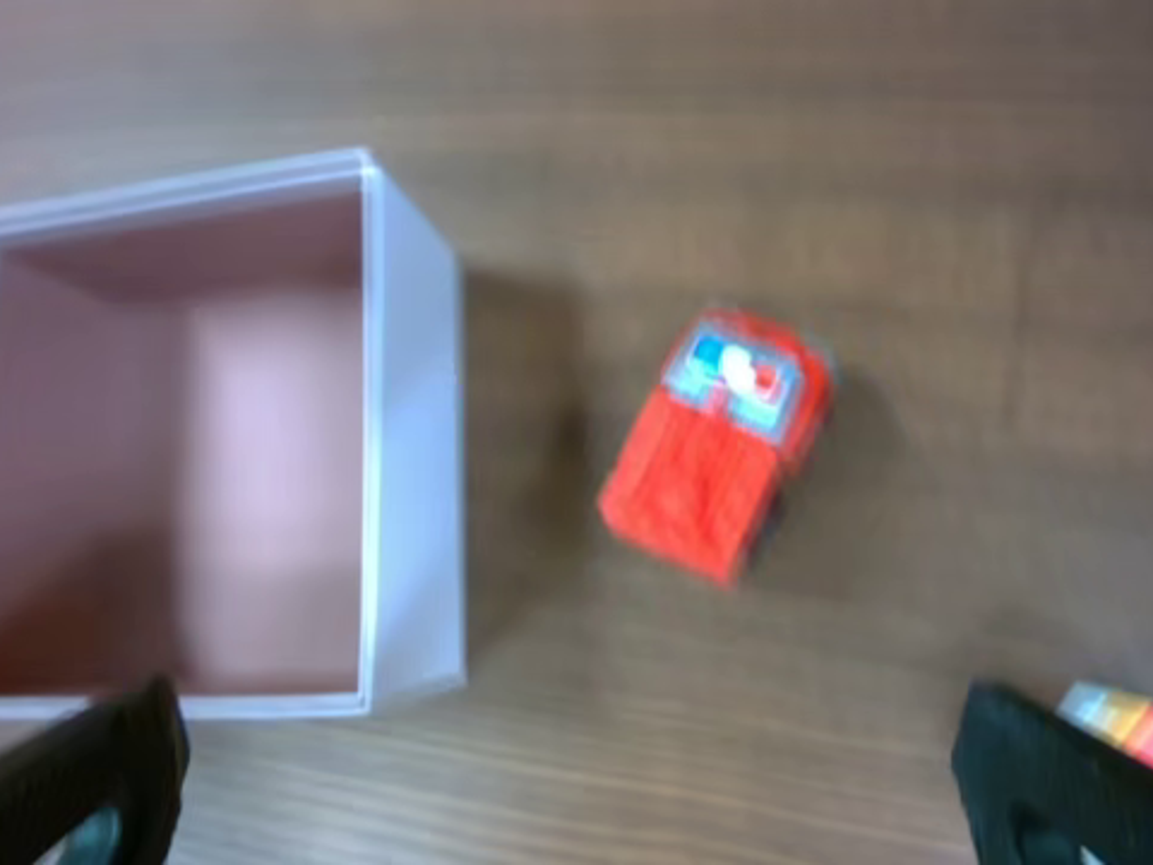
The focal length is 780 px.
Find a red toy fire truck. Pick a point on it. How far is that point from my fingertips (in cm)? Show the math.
Where the fingertips would meet: at (575, 716), depth: about 9.5 cm
Red toy fire truck: at (736, 409), depth: about 25.7 cm
Forward = object depth - fingertip depth = 25.7 - 9.5 = 16.2 cm
Right of the fingertips: about 5.3 cm
Down from the fingertips: about -4.1 cm
Total distance = sqrt(forward^2 + right^2 + down^2) = sqrt(16.2^2 + 5.3^2 + (-4.1)^2) = 17.5 cm
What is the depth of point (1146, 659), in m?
0.279
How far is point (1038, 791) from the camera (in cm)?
7.8
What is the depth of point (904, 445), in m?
0.312
